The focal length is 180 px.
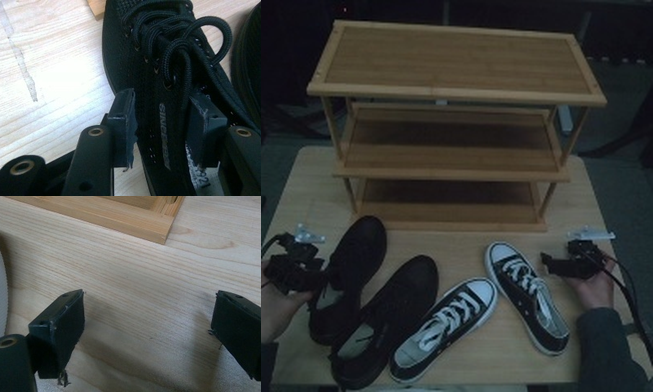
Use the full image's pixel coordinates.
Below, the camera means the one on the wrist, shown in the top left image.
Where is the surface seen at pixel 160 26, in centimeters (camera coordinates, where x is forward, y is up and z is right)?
(11.0, 4.5, 1.9)

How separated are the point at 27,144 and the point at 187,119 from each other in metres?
0.176

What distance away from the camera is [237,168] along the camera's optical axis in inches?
2.31

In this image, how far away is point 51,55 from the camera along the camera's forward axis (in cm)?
21.9

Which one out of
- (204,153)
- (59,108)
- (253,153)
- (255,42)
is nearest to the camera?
(253,153)

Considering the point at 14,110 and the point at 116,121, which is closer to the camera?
the point at 116,121

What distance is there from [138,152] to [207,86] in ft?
0.371

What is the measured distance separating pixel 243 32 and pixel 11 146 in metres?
0.275

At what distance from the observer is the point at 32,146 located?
0.192 m

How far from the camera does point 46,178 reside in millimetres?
64

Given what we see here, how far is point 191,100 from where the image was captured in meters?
0.087

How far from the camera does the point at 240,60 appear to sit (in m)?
0.176

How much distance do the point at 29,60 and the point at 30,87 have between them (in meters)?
0.034

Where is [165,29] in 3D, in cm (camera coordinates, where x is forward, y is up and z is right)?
(10.9, 4.2, 2.2)

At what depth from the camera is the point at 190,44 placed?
0.298ft

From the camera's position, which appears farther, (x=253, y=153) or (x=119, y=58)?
(x=119, y=58)

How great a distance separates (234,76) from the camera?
0.186 metres
